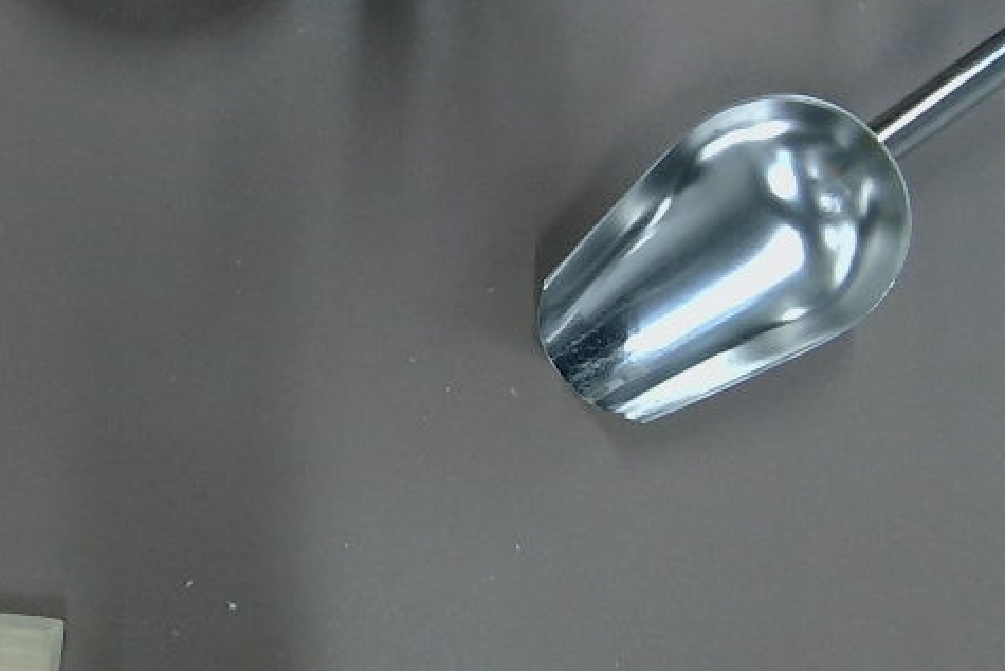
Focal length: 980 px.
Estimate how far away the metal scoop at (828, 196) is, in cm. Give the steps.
True size ≈ 8.8 cm
Opposite edges: (778, 96), (879, 298)
Apparent size = √((879 − 778)² + (298 − 96)²) = 226 px
Distance = focal length × true size / apparent size = 980 × 8.8 / 226 = 38.2 cm
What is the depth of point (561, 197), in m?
0.417
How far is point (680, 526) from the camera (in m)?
0.407
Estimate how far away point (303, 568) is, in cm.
40.0
